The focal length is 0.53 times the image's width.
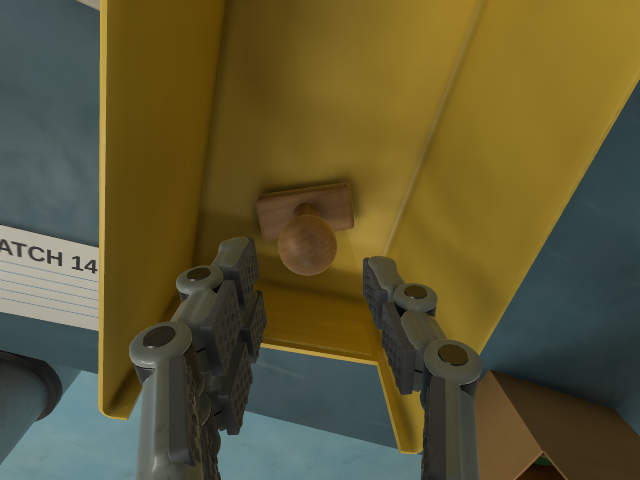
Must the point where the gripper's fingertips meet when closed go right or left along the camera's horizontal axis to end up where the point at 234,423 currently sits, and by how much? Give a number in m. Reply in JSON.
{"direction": "left", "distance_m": 0.023}

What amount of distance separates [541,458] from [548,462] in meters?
0.011

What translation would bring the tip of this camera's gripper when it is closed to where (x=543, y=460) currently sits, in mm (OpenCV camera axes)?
(227, 200, 203)

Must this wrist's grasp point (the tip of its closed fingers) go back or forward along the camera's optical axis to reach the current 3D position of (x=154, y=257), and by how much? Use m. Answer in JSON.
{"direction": "forward", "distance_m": 0.021}

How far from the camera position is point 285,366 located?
0.307 m

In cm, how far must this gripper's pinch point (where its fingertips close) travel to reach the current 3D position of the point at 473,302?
7.1

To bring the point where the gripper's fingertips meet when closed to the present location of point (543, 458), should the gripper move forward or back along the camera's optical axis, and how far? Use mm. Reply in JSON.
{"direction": "forward", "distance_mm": 201}

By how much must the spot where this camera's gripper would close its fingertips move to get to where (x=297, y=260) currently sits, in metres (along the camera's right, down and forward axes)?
(-0.008, -0.010, 0.029)

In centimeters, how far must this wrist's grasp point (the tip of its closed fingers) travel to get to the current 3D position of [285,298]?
11.2

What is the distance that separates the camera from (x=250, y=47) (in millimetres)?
198

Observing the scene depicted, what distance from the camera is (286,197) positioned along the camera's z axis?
0.220 meters

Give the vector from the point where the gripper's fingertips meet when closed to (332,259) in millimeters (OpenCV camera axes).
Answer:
(10, -10, 35)

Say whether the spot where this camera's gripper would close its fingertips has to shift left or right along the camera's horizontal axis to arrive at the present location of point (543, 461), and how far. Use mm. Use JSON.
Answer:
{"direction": "right", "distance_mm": 227}

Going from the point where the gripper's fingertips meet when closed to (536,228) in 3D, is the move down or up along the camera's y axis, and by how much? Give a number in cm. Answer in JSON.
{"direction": "up", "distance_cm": 2.5}

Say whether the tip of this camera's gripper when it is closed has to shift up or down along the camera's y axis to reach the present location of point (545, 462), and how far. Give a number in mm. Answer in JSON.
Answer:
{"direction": "down", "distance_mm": 203}

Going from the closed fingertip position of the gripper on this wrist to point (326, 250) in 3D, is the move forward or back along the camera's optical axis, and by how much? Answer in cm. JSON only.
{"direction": "forward", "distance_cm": 2.9}

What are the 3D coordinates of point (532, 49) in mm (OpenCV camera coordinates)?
(90, -81, 147)

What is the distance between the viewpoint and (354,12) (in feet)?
0.636
